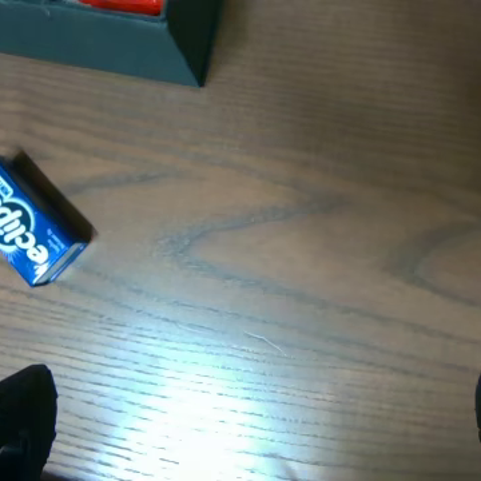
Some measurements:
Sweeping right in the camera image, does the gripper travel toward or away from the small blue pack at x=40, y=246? away from
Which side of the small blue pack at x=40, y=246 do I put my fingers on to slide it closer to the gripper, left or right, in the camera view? left
